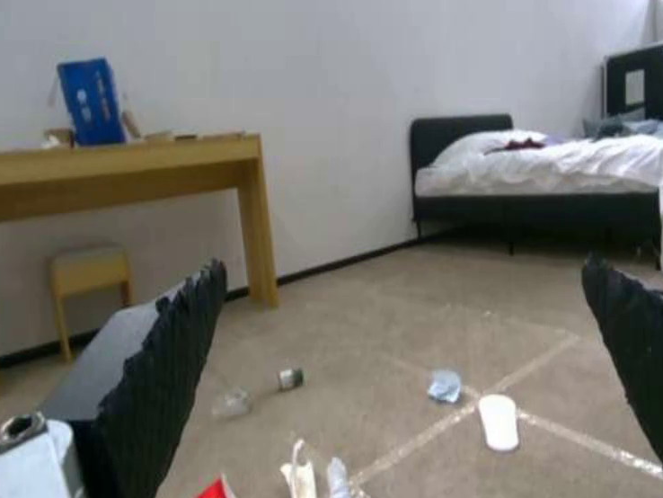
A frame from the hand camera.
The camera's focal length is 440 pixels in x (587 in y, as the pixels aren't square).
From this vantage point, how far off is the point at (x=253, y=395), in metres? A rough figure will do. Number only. 1.61
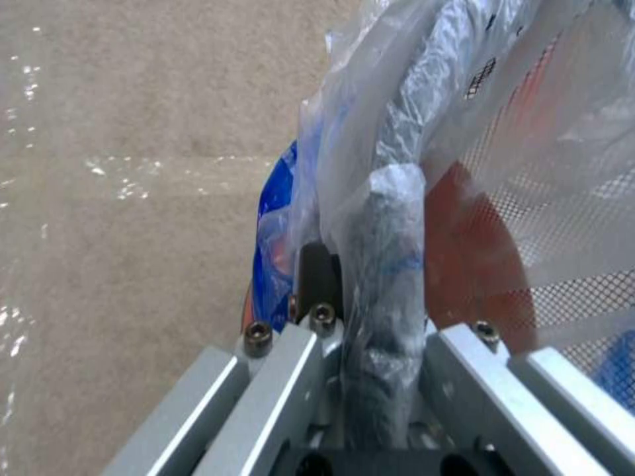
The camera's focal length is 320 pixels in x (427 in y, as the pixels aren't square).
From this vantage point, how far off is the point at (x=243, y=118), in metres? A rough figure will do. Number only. 0.47
